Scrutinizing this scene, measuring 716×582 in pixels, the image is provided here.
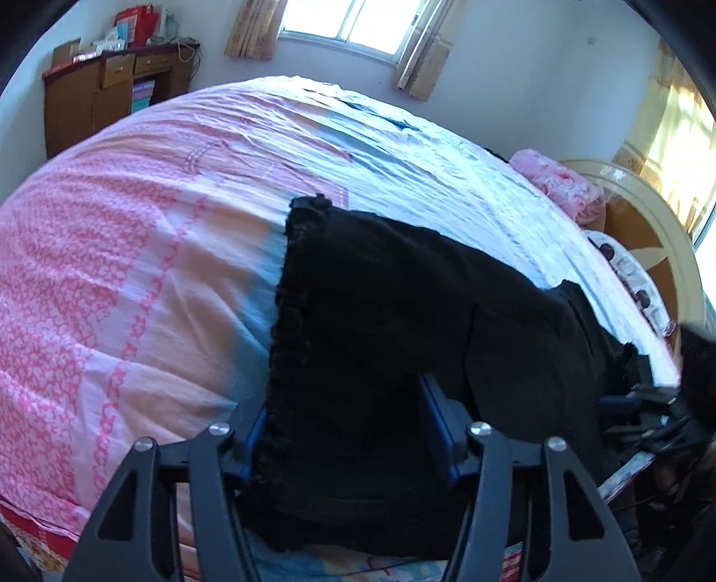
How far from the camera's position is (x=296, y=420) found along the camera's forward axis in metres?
0.096

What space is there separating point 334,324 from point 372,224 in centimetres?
4.9

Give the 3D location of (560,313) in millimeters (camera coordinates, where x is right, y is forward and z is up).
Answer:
(168, 173, -5)

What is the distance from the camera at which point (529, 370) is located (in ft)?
0.457

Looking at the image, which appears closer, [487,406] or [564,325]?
[487,406]

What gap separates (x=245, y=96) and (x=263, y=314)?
0.359 metres

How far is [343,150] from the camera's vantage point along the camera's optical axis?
0.290 meters

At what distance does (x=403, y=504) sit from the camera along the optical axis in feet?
0.303

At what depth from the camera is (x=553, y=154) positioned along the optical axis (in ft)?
5.090

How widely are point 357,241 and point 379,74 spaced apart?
221.1cm

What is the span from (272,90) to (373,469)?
0.553m

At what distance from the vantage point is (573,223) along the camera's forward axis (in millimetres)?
859

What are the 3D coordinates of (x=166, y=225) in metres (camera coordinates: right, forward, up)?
(-0.108, 0.130, 0.048)

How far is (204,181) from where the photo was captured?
0.162 m

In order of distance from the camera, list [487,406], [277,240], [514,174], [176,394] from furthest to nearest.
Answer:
[514,174]
[277,240]
[487,406]
[176,394]

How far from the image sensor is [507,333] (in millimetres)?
138

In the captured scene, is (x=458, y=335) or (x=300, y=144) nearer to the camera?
(x=458, y=335)

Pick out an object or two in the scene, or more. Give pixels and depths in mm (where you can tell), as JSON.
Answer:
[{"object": "bed", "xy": [134, 250], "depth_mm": 113}, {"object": "white-framed window", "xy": [353, 27]}, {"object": "black pants", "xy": [381, 313], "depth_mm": 111}, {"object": "cluttered brown wooden desk", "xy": [107, 93]}]
